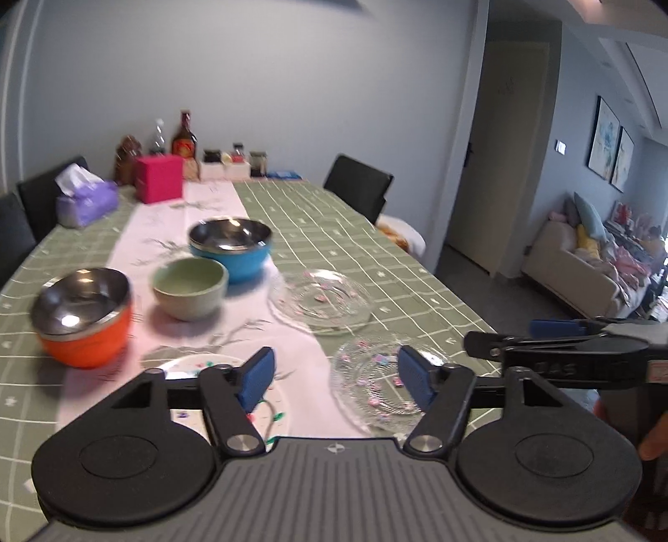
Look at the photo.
Q1. What's the depth to the sofa at x=585, y=259, in cm? Answer in JSON.
A1. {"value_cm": 205.6}

Q2. What's the camera depth reading for the pink box at x=159, y=177, in cm? Answer in JSON.
A2. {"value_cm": 72.6}

Q3. Hey, which is nearer the camera, the purple tissue box at x=86, y=202 or the painted fruit plate at x=278, y=402? Answer in JSON.
A3. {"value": "painted fruit plate"}

